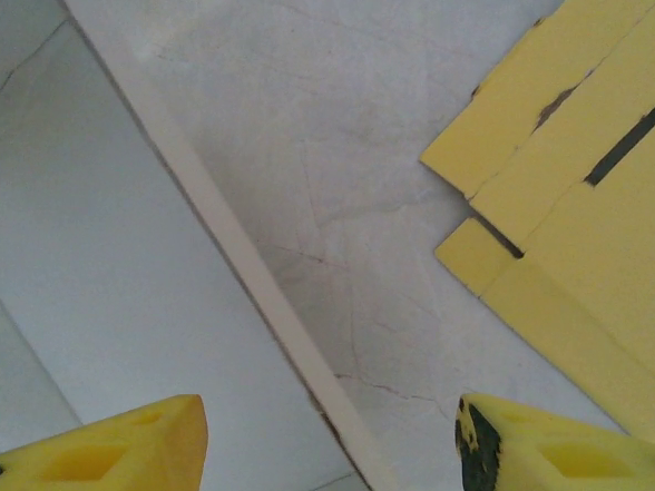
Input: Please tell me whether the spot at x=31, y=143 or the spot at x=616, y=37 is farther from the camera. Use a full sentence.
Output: Ranking the spot at x=31, y=143 and the spot at x=616, y=37 by depth, the farther comes out as the spot at x=31, y=143.
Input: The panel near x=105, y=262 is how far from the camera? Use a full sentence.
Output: The estimated depth of the panel near x=105, y=262 from the camera is 211 millimeters.
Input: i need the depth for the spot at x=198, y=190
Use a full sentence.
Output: The spot at x=198, y=190 is at a depth of 211 millimeters.
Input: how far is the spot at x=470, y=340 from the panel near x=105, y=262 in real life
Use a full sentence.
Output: The panel near x=105, y=262 and the spot at x=470, y=340 are 178 millimeters apart.
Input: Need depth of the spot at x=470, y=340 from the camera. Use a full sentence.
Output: From the viewpoint of this photo, the spot at x=470, y=340 is 201 millimeters away.
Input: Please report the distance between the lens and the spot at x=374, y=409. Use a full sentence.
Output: The spot at x=374, y=409 sits 200 millimeters from the camera.
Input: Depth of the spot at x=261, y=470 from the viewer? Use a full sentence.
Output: Seen from the camera, the spot at x=261, y=470 lies at a depth of 200 millimeters.
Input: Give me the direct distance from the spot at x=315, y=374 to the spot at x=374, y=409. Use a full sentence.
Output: The direct distance between the spot at x=315, y=374 and the spot at x=374, y=409 works out to 31 millimeters.
